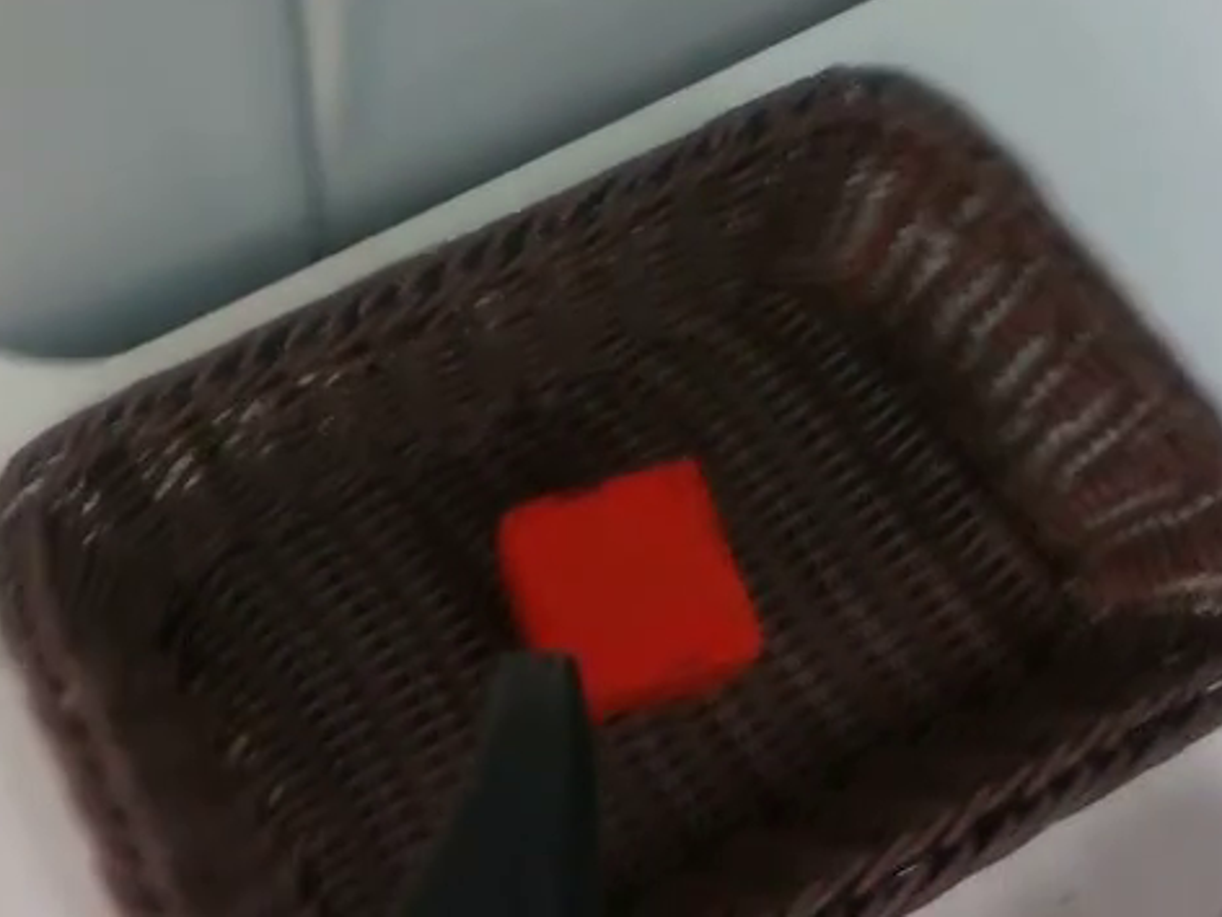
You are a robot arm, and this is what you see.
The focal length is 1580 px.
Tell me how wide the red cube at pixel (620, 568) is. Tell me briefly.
The red cube at pixel (620, 568) measures 5.4 cm across.
